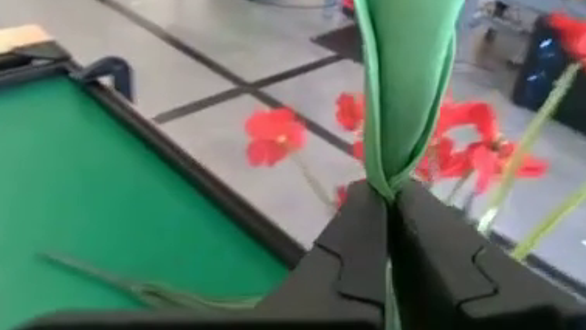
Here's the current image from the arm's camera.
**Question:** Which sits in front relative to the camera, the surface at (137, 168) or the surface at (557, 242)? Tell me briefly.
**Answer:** The nearer one is the surface at (137, 168).

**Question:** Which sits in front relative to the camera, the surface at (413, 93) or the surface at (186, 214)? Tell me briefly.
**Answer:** The nearer one is the surface at (413, 93).

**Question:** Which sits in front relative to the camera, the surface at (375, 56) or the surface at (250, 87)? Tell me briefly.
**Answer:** The nearer one is the surface at (375, 56).

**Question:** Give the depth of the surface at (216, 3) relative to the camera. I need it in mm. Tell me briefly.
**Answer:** I'd say 3194 mm.

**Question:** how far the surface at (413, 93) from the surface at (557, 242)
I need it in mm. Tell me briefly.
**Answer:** I get 2059 mm.

